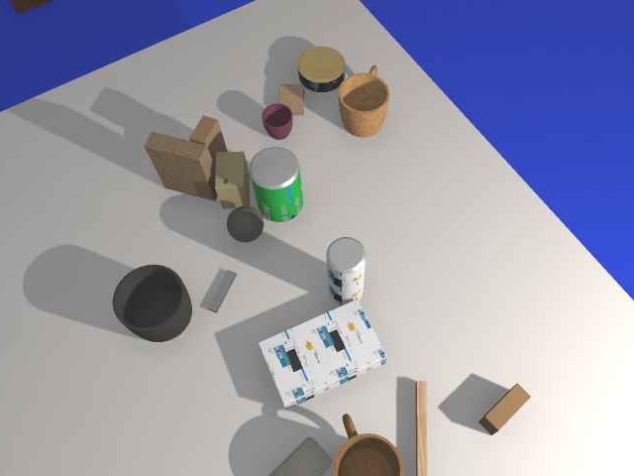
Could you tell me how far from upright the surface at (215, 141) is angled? approx. 0°
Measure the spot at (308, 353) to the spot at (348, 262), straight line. approx. 14.6 cm
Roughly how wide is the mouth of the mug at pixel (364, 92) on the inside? approx. 7.7 cm
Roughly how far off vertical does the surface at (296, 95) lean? approx. 90°
